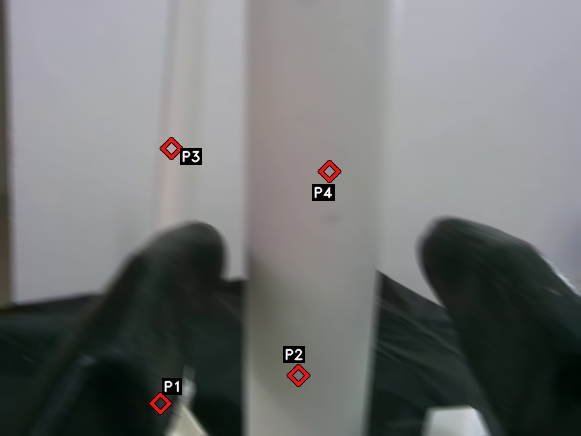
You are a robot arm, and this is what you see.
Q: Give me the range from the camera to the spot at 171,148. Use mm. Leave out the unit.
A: 306
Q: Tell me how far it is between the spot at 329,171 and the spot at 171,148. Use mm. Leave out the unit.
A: 249
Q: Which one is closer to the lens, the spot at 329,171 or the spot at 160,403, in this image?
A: spot at 160,403
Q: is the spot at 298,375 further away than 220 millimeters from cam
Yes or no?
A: no
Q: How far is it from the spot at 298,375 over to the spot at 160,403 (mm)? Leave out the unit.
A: 40
